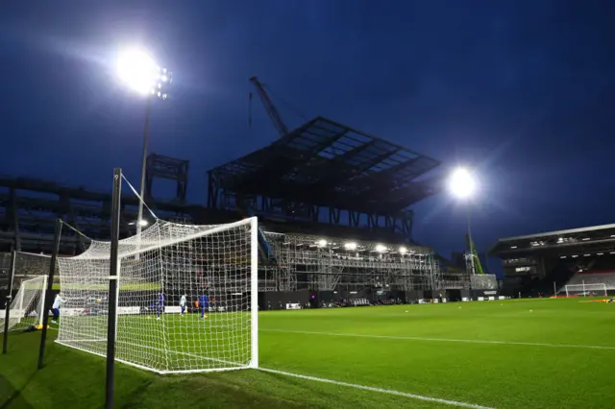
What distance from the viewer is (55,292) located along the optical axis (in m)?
23.2

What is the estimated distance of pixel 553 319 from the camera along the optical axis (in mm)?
15016

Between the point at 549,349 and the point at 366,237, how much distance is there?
66.4 meters

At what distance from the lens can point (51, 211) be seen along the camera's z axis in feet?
192

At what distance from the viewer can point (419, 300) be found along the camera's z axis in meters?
44.5

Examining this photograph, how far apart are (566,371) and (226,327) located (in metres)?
10.1

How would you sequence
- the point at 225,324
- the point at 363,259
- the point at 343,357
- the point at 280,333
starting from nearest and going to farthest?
the point at 343,357 → the point at 280,333 → the point at 225,324 → the point at 363,259

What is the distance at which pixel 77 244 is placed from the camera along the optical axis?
176 ft

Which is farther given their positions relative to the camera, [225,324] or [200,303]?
[200,303]

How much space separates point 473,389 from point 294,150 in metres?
49.3

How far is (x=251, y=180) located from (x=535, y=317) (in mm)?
50838

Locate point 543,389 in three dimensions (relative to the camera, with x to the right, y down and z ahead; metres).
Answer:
(2.85, 2.24, 4.73)

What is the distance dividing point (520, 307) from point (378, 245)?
23.1 meters

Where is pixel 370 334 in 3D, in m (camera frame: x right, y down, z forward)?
(1.83, 3.78, 11.36)

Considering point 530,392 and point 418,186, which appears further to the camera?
point 418,186

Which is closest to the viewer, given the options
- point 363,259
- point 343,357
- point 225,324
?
point 343,357

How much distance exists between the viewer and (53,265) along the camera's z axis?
329 inches

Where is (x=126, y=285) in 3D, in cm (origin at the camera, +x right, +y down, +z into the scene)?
(-524, 235, 1132)

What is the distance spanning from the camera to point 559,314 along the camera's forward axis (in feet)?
57.9

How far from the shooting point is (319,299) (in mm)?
36312

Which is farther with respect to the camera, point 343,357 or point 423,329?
point 423,329

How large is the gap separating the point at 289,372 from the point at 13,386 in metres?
4.58

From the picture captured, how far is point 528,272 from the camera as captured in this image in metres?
75.1
